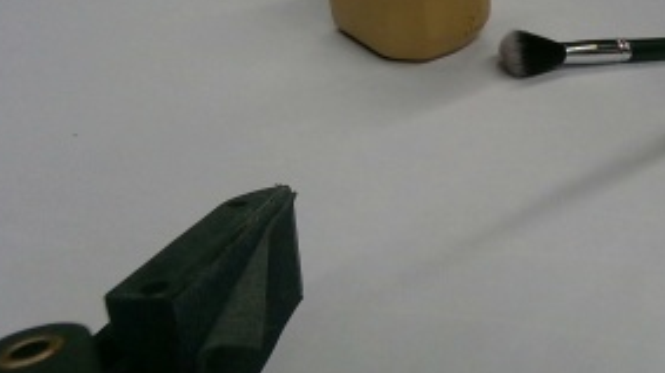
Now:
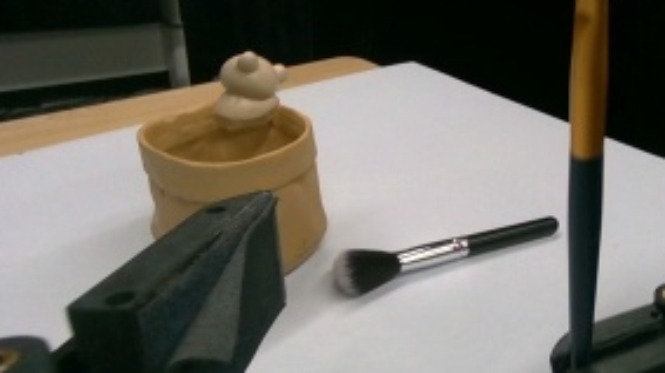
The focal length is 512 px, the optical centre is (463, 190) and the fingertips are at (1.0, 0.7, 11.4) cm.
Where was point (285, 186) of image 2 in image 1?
out of view
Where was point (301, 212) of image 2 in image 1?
out of view
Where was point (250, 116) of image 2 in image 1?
out of view
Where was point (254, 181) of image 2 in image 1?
out of view
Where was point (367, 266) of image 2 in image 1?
[536, 47]
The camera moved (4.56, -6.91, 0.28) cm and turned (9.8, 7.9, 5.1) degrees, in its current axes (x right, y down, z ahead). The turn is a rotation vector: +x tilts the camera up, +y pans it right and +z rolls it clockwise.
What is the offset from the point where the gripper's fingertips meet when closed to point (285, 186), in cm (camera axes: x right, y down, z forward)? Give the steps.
Match in image 1: out of view, so can't triangulate
Estimated depth ≈ 24.4 cm
Right of the camera = (x - centre x) × depth / focal length = (285 - 463) × 24.4 / 512 = -8.5 cm
Down from the camera = (y - centre y) × depth / focal length = (186 - 190) × 24.4 / 512 = -0.2 cm
From the fingertips = (right, down, depth) - fingertips = (-8.5, -0.2, 24.4) - (1.0, 0.7, 11.4) = (-9.5, -0.9, 13.0) cm
If I closed now, would that point be between the fingertips? no
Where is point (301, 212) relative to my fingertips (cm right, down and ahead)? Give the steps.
Match in image 1: out of view, so can't triangulate
Estimated depth ≈ 26.1 cm
Right of the camera = (x - centre x) × depth / focal length = (301 - 463) × 26.1 / 512 = -8.3 cm
Down from the camera = (y - centre y) × depth / focal length = (212 - 190) × 26.1 / 512 = 1.1 cm
From the fingertips = (right, down, depth) - fingertips = (-8.3, 1.1, 26.1) - (1.0, 0.7, 11.4) = (-9.3, 0.4, 14.7) cm
If I closed now, would that point be between the fingertips? no
